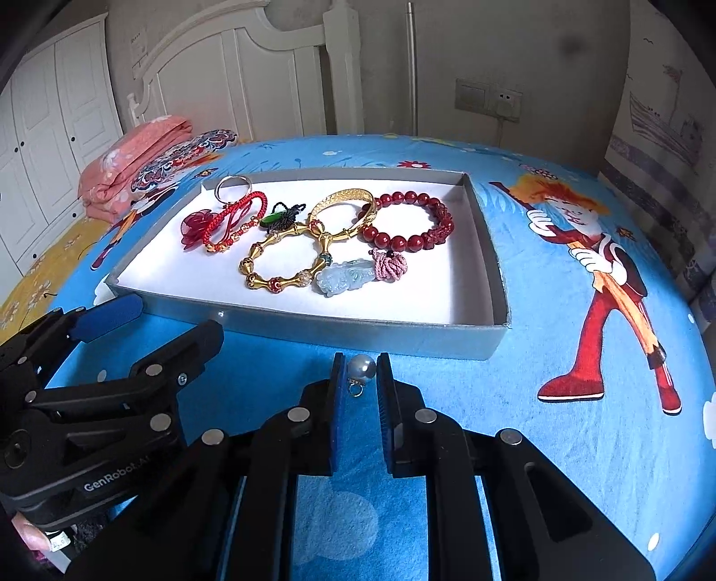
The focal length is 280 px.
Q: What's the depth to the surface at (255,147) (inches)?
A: Looks like 15.9 in.
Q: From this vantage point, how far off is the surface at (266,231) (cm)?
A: About 22.8 cm from the camera.
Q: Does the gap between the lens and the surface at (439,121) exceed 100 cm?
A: no
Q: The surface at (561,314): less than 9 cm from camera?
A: no
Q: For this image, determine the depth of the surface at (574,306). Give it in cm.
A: The depth is 15.3 cm.
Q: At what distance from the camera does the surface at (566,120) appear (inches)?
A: 17.4 in, roughly.
